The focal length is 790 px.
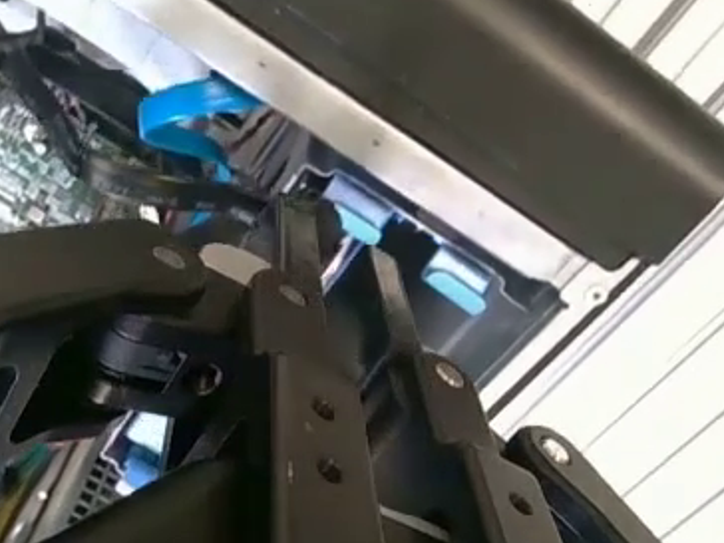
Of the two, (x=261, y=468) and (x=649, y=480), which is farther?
(x=649, y=480)

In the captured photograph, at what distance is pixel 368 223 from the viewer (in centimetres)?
18.6

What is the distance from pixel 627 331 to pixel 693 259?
0.146 feet

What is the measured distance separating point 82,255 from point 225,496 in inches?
1.47

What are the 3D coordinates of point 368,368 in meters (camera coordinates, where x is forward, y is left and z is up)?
(0.132, -0.001, -0.016)

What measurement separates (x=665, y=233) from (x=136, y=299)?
121mm

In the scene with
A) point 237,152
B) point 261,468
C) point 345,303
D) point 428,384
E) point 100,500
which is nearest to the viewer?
point 261,468

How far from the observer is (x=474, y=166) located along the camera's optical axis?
16.9cm

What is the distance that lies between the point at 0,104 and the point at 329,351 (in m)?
0.26

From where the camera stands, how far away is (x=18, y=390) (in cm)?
9.0

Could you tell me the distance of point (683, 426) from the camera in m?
0.41

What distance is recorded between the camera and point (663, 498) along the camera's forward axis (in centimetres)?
42.9

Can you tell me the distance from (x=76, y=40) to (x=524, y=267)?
211mm

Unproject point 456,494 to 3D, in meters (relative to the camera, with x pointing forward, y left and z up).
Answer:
(0.097, -0.011, -0.027)

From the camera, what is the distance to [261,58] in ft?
0.52

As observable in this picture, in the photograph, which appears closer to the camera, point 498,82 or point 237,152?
point 498,82

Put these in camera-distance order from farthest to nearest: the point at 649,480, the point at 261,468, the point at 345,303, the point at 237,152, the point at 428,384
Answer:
the point at 649,480, the point at 237,152, the point at 345,303, the point at 428,384, the point at 261,468

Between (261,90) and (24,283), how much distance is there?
0.09 metres

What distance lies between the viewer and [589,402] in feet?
1.32

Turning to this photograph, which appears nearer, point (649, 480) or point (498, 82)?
point (498, 82)

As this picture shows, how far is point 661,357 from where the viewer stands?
1.269 feet

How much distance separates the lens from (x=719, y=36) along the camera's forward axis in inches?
12.34

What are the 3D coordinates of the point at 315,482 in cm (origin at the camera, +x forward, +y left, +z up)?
(8.0, 0.5, -2.2)
